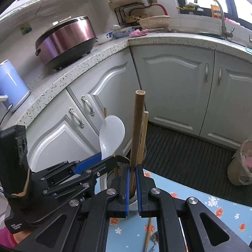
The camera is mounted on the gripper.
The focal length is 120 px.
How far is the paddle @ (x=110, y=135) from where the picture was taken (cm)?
Somewhere near 17.9 cm.
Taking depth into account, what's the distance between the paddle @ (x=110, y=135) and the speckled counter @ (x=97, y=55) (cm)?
40.1 cm or so.
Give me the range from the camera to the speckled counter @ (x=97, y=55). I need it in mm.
Roughly 423 mm.
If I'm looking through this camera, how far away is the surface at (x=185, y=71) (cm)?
52.2 cm.
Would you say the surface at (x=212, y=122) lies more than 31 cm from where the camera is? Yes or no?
Yes
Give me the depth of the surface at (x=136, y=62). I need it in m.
About 0.653 m from the camera.
